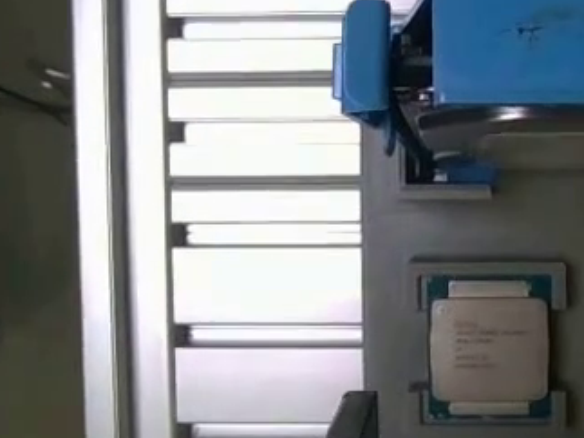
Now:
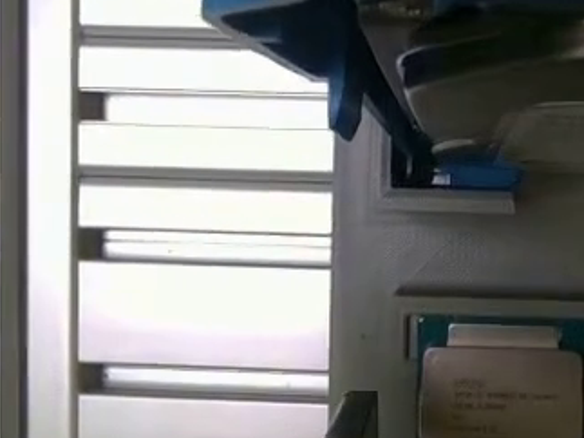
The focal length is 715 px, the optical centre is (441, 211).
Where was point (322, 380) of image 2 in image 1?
[358, 330]
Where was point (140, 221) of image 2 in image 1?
[216, 217]
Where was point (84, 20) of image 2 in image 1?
[170, 69]
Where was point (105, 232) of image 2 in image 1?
[188, 226]
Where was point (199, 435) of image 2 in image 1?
[266, 375]
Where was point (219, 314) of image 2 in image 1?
[278, 283]
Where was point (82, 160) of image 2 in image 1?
[172, 172]
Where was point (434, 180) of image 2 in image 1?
[435, 177]
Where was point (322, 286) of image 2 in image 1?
[355, 260]
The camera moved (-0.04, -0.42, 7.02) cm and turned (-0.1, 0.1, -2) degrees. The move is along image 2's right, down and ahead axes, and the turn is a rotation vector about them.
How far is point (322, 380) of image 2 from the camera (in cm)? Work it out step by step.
Same point in image 1: (358, 330)
Lens distortion: small
With the camera's turn undone = (358, 330) rotated by (0.1, -0.1, 2) degrees = (353, 326)
Shift in y = 326 − 380 = -54 px
Pixels from centre = 326 − 211 = 115 px
Depth = (focal length × move down − pixels from centre × move ahead) / shift = (715 × (-0.42) − 115 × 7.02) / (-54) = (-300.3 − 807.3) / (-54) = -1107.6 / (-54) = 20.5 cm
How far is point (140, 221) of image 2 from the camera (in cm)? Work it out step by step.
Same point in image 1: (216, 217)
Lens distortion: small
With the camera's turn undone = (216, 217) rotated by (0.1, -0.1, 2) degrees = (215, 208)
Shift in x = 215 − 140 = 75 px
Pixels from centre = 215 − 441 = -226 px
Depth = (focal length × move right − pixels from centre × move ahead) / shift = (715 × (-0.04) − (-226) × 7.02) / 75 = (-28.6 − (-1586.52)) / 75 = 1557.92 / 75 = 20.8 cm
